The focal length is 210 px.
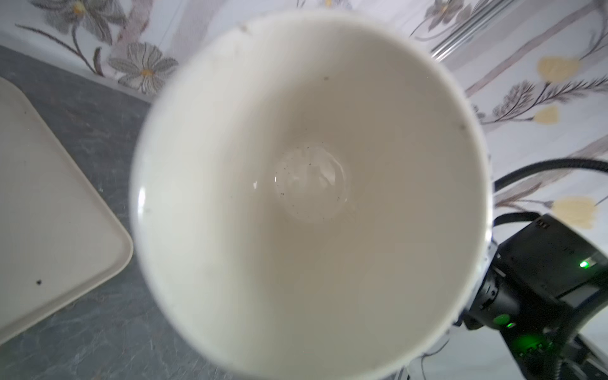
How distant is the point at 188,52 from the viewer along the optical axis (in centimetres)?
42.1

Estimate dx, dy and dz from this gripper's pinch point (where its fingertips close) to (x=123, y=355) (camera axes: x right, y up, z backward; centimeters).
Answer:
(-20.1, -11.8, -13.4)

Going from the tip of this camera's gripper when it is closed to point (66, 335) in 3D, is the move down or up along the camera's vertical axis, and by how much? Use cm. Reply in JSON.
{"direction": "down", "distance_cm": 8.3}

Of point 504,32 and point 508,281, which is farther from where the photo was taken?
point 504,32

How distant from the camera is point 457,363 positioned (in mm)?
612

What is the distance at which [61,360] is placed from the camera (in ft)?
0.646

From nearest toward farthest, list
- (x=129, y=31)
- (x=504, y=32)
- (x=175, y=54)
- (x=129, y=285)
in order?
1. (x=129, y=285)
2. (x=129, y=31)
3. (x=175, y=54)
4. (x=504, y=32)

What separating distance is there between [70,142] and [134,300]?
0.706ft

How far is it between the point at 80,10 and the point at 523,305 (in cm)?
67.4

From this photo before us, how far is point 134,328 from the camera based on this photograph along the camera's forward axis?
0.245m

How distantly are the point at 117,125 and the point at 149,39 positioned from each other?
0.518 feet

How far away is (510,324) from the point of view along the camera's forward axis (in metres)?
0.216

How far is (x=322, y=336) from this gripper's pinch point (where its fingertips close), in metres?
0.024

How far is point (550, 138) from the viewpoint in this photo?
1.768 ft

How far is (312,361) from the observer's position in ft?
0.204

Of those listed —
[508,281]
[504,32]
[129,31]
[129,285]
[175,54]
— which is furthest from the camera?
[504,32]

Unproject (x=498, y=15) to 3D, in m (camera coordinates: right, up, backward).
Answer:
(0.551, 0.473, -0.622)

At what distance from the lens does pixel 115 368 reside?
21.9 centimetres

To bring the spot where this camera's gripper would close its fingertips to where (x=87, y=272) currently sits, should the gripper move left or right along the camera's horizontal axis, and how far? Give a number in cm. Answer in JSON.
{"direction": "left", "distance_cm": 24.7}

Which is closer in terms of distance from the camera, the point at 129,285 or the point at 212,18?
the point at 129,285

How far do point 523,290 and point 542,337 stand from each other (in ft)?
0.141

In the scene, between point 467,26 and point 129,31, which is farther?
point 467,26

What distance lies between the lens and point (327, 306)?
0.279 feet

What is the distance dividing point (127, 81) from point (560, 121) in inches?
39.08

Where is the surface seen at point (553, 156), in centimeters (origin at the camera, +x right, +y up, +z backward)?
(60.8, 7.4, -53.2)

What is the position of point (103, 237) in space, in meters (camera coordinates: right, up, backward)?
(-0.254, -0.056, -0.260)

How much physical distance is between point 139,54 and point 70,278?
364 millimetres
